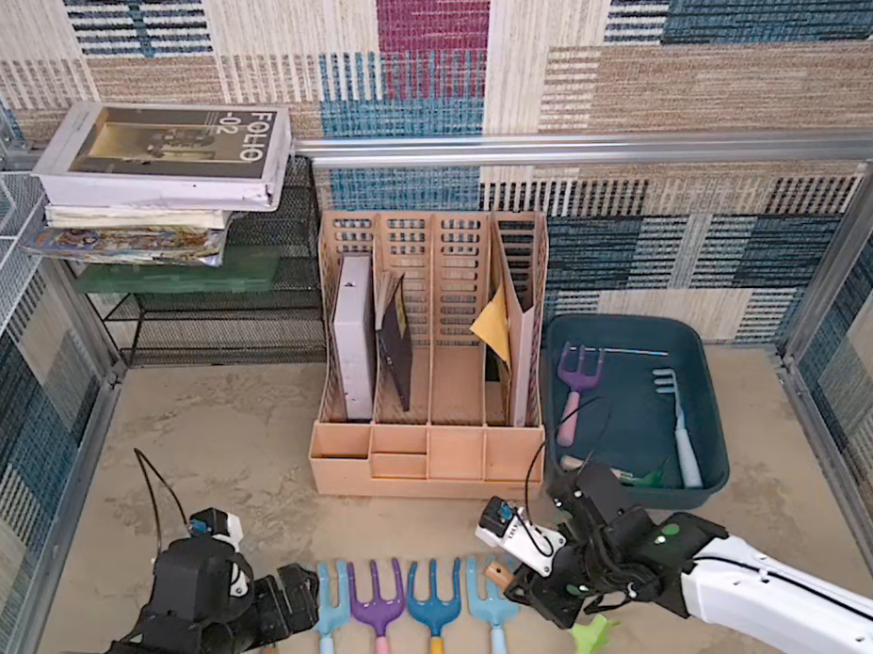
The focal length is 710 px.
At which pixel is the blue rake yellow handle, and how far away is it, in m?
(435, 614), 0.936 m
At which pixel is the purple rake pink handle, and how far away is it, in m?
(381, 614), 0.933 m
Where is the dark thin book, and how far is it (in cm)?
(395, 329), 113.0 cm
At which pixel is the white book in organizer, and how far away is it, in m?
(354, 320), 0.986 m
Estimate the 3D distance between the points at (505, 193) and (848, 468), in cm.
69.3
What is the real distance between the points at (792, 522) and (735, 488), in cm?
8.9
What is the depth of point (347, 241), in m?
1.10
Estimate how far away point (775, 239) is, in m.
1.11
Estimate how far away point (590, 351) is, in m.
1.23
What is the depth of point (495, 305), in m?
0.91
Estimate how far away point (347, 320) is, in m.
0.99
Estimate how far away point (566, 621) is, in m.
0.76
